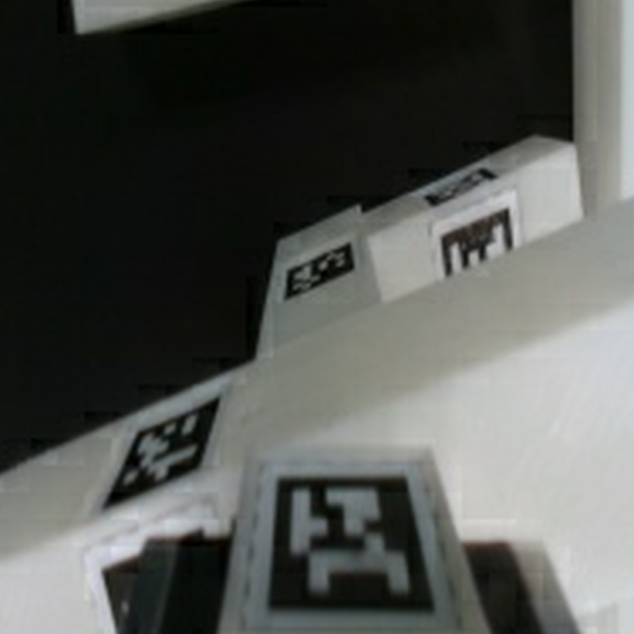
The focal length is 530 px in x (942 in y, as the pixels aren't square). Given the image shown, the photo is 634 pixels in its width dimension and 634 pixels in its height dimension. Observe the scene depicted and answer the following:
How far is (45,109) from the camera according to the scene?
0.587 feet

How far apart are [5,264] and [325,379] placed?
141 mm

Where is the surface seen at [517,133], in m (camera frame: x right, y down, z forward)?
(0.067, -0.035, 0.180)

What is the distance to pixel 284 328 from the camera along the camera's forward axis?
0.455 feet

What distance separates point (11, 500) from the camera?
119 millimetres

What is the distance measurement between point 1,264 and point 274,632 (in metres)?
0.170

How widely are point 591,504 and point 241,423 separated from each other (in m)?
0.063

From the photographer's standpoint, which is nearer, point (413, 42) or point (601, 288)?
point (601, 288)

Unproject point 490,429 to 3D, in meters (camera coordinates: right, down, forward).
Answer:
(0.029, 0.011, 0.091)

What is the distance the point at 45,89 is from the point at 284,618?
0.159m

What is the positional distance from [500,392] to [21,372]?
0.173 metres

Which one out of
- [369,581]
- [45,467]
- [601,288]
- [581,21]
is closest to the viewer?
[369,581]

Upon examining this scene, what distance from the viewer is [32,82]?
0.178 m

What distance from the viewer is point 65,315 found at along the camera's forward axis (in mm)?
190

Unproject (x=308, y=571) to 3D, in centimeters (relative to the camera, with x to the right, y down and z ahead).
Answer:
(-0.1, 1.7, 6.5)

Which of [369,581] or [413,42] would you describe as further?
[413,42]

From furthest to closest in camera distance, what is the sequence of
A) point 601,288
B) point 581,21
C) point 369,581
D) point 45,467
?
point 581,21
point 45,467
point 601,288
point 369,581

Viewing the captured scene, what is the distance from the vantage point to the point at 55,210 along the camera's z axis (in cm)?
18.4

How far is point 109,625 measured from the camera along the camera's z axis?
0.332ft

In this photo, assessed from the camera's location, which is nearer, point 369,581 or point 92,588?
point 369,581

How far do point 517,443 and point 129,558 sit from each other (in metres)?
0.070

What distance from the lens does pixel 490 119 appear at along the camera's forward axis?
0.179 meters

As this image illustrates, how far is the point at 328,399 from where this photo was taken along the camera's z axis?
0.099 metres
